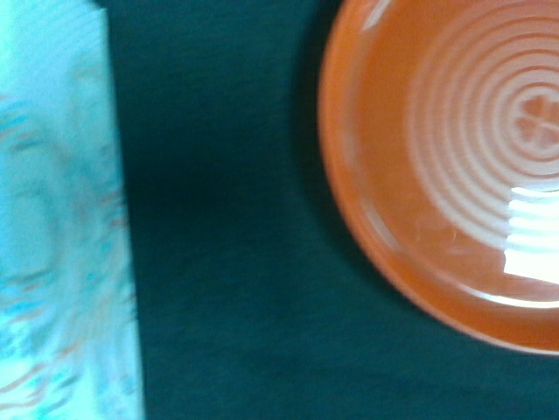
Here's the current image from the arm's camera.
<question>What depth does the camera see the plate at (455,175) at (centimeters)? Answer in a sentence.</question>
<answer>The plate at (455,175) lies at roughly 22.5 centimetres from the camera.</answer>
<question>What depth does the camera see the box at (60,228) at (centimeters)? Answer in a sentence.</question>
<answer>The box at (60,228) lies at roughly 16.1 centimetres from the camera.</answer>
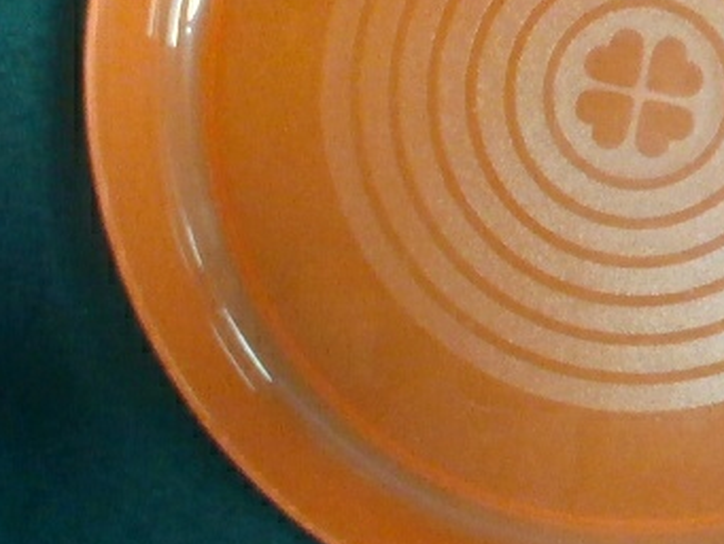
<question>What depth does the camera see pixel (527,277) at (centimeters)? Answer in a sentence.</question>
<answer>Pixel (527,277) lies at roughly 22.8 centimetres from the camera.</answer>
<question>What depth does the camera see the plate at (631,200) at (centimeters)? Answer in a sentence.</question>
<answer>The plate at (631,200) lies at roughly 22.7 centimetres from the camera.</answer>
